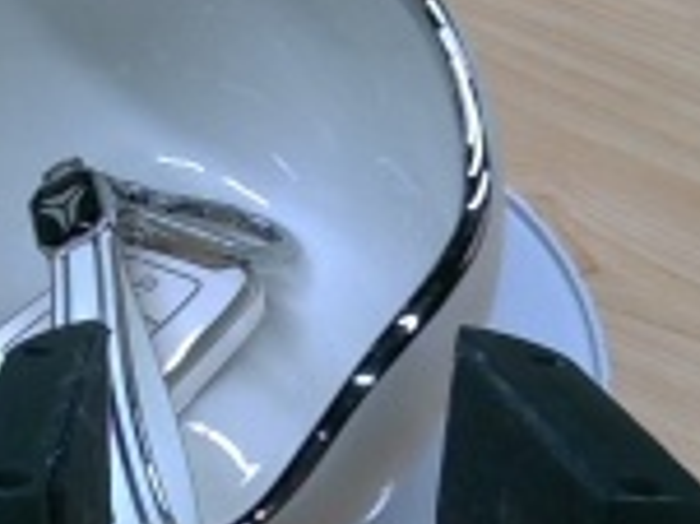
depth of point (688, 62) 316 millimetres
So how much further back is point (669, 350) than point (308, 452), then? 115 millimetres
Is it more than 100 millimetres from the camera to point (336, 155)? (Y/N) Y
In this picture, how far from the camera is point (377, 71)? 178 millimetres
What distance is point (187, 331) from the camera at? 199 millimetres
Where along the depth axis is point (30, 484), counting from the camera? 72 millimetres
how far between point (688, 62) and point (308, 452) 223 millimetres
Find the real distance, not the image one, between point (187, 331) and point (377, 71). 62 millimetres
